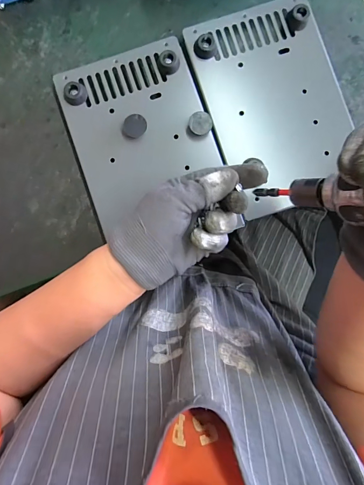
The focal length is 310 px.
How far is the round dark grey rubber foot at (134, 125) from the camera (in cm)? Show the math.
Edges: (134, 113), (134, 139)
Actual size ≈ 2.9 cm
Size in the image = 139 - 113 = 26 px
Distance from the camera = focal length * actual size / size in the image = 310 * 2.9 / 26 = 34.6 cm
